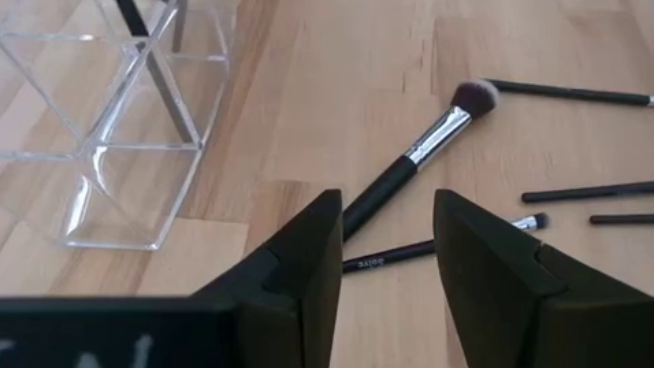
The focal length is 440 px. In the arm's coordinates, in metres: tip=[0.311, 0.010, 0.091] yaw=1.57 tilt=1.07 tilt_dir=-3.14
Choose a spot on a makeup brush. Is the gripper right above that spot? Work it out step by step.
Makeup brush: pixel (475, 97)
Spot straight below the gripper: (376, 334)
Error right in the image ≈ 0.057 m
Error up in the image ≈ 0.116 m
Image right, in the arm's axes = (cos(yaw), sin(yaw)) = (cos(1.57), sin(1.57)) = (0.001, 1.000)
Image up, in the arm's axes = (-sin(yaw), cos(yaw)) = (-1.000, 0.001)
Move = error right × image right + error up × image up = 0.057 × (0.001, 1.000) + 0.116 × (-1.000, 0.001) = (-0.116, 0.057) m
Target = tip + move = (0.311, 0.010) + (-0.116, 0.057) = (0.195, 0.067) m
Distance to move = √((-0.116)² + 0.057²) = 0.129 m
Lined up (within 0.02 m)? 0.129 ≥ 0.02, so no
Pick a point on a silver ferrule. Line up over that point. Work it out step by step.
Silver ferrule: pixel (453, 119)
Spot straight below the gripper: (376, 334)
Error right in the image ≈ 0.044 m
Error up in the image ≈ 0.105 m
Image right, in the arm's axes = (cos(yaw), sin(yaw)) = (cos(1.57), sin(1.57)) = (0.001, 1.000)
Image up, in the arm's axes = (-sin(yaw), cos(yaw)) = (-1.000, 0.001)
Move = error right × image right + error up × image up = 0.044 × (0.001, 1.000) + 0.105 × (-1.000, 0.001) = (-0.105, 0.044) m
Target = tip + move = (0.311, 0.010) + (-0.105, 0.044) = (0.206, 0.054) m
Distance to move = √((-0.105)² + 0.044²) = 0.114 m
Lined up before the move (within 0.02 m)? 0.114 ≥ 0.02, so no
